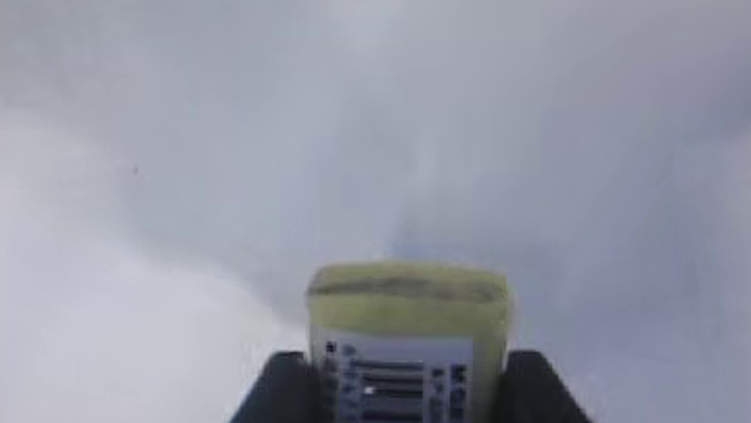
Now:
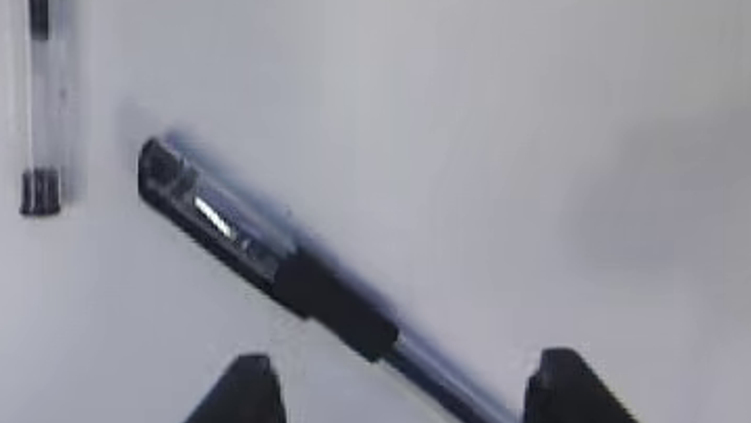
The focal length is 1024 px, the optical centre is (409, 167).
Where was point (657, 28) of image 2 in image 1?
out of view
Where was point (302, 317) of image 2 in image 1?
out of view
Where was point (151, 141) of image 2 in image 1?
out of view
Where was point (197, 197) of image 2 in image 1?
out of view
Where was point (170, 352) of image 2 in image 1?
out of view
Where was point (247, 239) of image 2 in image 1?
out of view
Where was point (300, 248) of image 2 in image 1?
out of view
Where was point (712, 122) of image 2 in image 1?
out of view
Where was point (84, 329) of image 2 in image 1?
out of view
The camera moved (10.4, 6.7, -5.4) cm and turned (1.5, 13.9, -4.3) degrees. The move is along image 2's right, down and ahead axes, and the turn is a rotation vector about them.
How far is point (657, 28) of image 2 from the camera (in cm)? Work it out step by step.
In image 1: out of view, so can't triangulate
Estimated depth ≈ 22.3 cm
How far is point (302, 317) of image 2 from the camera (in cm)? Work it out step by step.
In image 1: out of view, so can't triangulate
Estimated depth ≈ 22.4 cm
